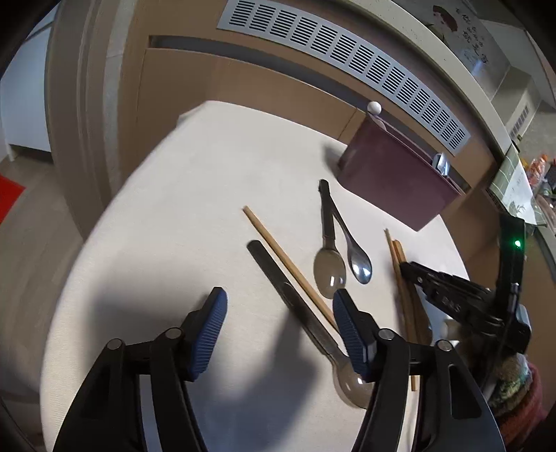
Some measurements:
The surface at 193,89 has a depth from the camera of 31.8 cm.
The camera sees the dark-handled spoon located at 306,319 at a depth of 14.7 cm.
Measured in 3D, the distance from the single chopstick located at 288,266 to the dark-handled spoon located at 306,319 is 4.5 cm.
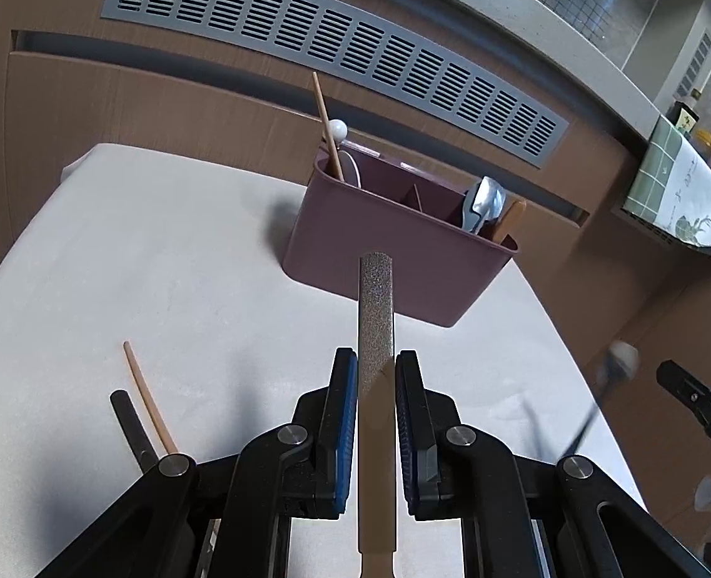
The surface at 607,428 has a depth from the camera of 34.4 cm.
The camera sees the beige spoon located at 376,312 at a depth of 13.0 cm.
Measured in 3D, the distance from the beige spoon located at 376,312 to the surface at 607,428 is 37.8 cm.
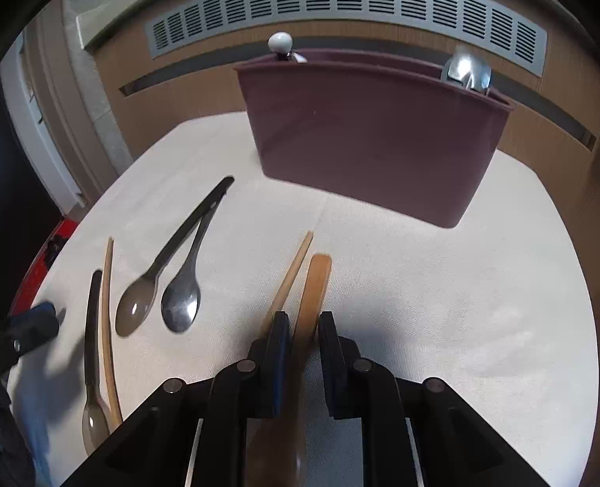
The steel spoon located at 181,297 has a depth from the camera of 13.8 cm.
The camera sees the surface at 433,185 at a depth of 13.9 cm.
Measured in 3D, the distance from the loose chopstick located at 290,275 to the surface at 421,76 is 13.8 cm.
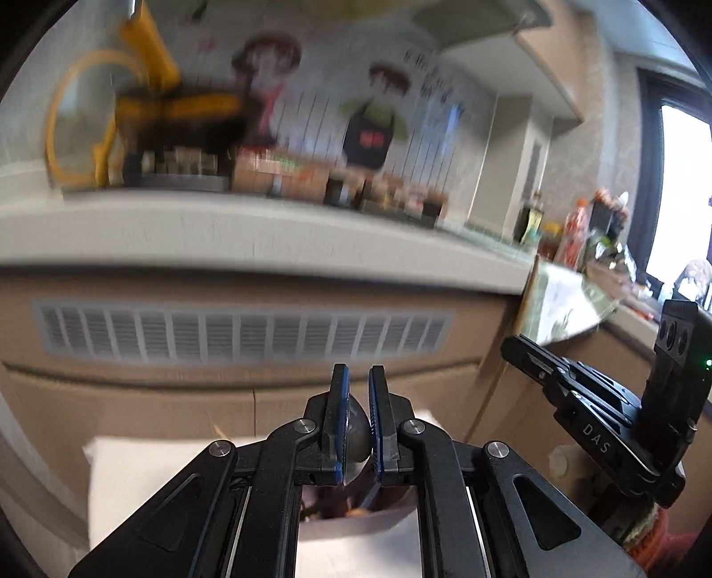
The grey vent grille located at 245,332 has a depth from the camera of 27.1 cm.
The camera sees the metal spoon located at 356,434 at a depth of 10.2 cm.
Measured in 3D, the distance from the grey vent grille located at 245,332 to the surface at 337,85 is 77.2 cm.
